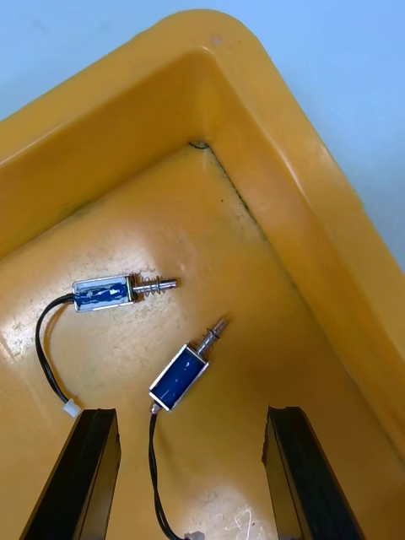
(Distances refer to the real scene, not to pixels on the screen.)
Straight-line distance, the spot at pixel (299, 365) to the spot at pixel (35, 436): 15 cm.
The distance between the camera and the spot at pixel (29, 325) comes out to 18 cm.
The depth of the spot at pixel (35, 436) is 18 cm.
The direct distance between the spot at pixel (51, 438) and the spot at pixel (132, 158) works out to 16 cm.
The distance between the camera and the spot at pixel (118, 234) comes out to 18 cm.
The actual distance between the spot at pixel (118, 234) and the spot at pixel (29, 325) is close to 7 cm.
Seen from the camera, the spot at pixel (51, 438) lies at a depth of 18 cm.
The camera sees the spot at pixel (132, 158) at a depth of 16 cm.
